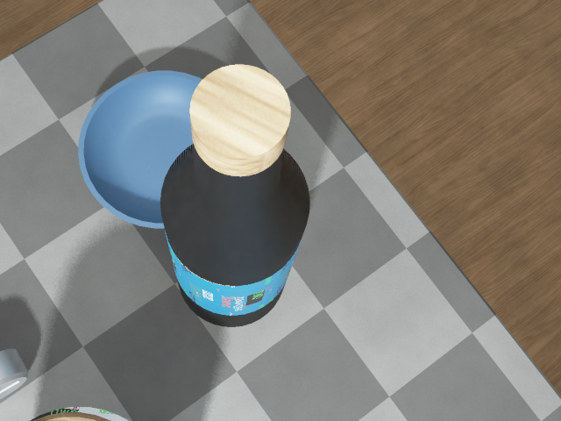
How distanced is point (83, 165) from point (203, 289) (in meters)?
0.13

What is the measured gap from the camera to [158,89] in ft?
1.61

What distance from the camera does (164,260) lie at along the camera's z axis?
1.562 ft

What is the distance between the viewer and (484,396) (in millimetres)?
467

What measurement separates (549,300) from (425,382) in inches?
37.73

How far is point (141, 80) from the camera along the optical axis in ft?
1.59

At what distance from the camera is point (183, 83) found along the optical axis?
0.49m

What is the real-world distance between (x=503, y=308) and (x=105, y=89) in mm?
987

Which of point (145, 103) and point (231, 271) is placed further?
point (145, 103)

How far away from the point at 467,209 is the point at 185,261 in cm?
109.9

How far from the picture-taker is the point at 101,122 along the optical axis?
482mm

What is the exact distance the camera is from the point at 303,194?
337 millimetres

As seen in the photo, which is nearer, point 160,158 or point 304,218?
point 304,218

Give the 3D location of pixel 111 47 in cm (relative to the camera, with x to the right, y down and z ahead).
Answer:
(-10.0, -9.6, 51.0)

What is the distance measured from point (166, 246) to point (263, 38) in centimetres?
14.1

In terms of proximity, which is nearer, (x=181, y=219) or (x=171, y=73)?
(x=181, y=219)

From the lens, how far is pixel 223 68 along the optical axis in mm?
258

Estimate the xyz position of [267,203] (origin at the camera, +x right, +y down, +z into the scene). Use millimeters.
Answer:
(-5, -2, 305)

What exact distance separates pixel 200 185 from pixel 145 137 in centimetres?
20.5

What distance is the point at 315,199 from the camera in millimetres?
492

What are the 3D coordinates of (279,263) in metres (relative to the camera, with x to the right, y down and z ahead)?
(-0.001, 0.021, 0.344)
